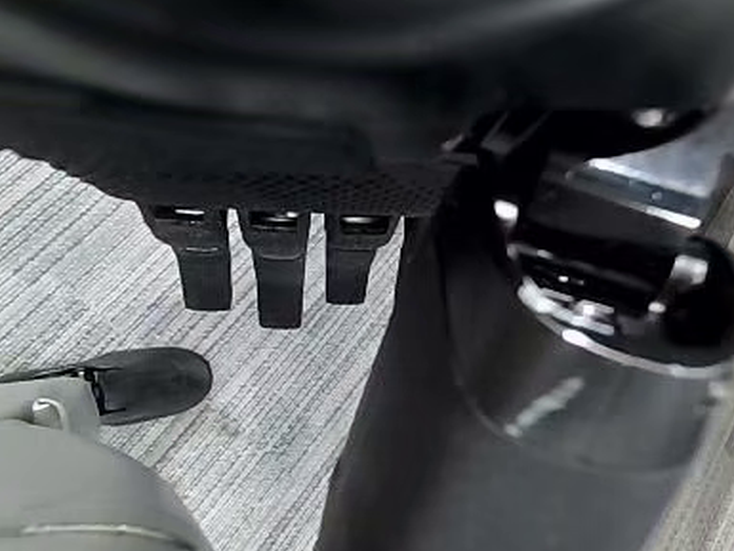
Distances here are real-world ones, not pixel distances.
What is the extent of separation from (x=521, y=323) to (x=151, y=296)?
21.80 inches

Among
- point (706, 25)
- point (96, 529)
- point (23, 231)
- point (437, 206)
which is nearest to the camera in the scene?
point (706, 25)

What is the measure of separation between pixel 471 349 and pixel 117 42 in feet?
0.169

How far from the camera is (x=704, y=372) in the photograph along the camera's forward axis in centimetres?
6.5

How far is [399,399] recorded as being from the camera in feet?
0.281

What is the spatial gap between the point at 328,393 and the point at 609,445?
1.982ft

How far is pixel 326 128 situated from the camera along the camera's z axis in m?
0.067

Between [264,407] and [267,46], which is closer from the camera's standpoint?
[267,46]

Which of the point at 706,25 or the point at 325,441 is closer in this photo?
the point at 706,25

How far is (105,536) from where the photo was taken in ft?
0.412

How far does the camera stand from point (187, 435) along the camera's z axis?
1.913 ft

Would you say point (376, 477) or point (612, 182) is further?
point (376, 477)

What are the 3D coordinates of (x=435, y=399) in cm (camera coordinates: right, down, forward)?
(0.9, 1.7, 7.8)

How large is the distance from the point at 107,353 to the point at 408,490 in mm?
534

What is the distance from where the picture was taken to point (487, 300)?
7.1 centimetres

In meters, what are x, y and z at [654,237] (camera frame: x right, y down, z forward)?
(0.035, -0.005, 0.072)

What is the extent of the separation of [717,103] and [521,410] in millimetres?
39

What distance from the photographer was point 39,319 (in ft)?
1.772

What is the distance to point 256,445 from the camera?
1.999 feet

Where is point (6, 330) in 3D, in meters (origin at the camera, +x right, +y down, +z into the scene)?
(-0.336, 0.052, 0.530)

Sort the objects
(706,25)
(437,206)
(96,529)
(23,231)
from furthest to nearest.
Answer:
(23,231) > (96,529) > (437,206) > (706,25)

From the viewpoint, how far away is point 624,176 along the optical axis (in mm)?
69
